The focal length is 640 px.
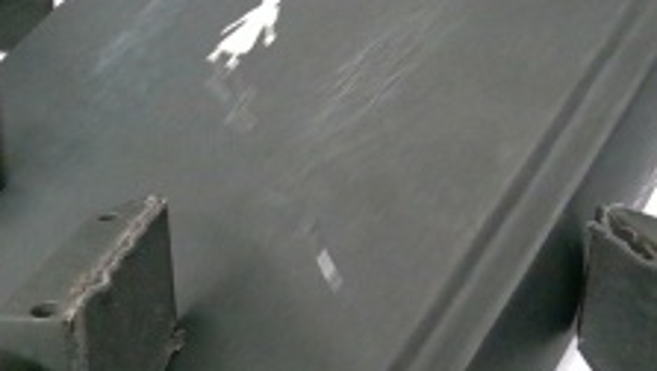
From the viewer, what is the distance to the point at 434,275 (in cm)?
8.5

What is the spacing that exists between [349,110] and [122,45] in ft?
0.239

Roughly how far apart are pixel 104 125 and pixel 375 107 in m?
0.065

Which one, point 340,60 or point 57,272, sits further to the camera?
point 340,60

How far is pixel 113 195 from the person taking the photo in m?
0.114

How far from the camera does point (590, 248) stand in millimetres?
87

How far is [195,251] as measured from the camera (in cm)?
9.8

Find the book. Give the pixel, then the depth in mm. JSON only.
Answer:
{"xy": [366, 166], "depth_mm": 98}

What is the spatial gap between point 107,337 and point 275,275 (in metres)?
0.028

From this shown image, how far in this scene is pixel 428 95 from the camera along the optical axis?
10.3 cm

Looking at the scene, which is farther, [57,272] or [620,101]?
[620,101]

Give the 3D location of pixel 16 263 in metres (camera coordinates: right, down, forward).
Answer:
(-0.055, 0.014, 0.111)

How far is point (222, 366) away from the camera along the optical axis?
8.6 centimetres

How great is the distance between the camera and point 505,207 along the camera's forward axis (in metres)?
0.087

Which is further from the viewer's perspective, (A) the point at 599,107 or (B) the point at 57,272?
(A) the point at 599,107

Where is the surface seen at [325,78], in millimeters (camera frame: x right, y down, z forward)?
(-1, -19, 115)

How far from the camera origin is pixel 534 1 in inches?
4.29
